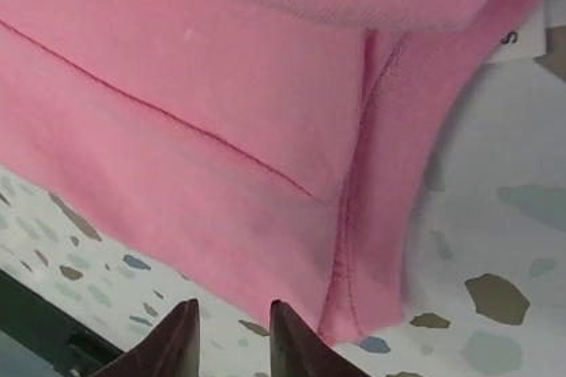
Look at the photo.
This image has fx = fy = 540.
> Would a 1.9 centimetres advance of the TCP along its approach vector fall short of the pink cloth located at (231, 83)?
yes
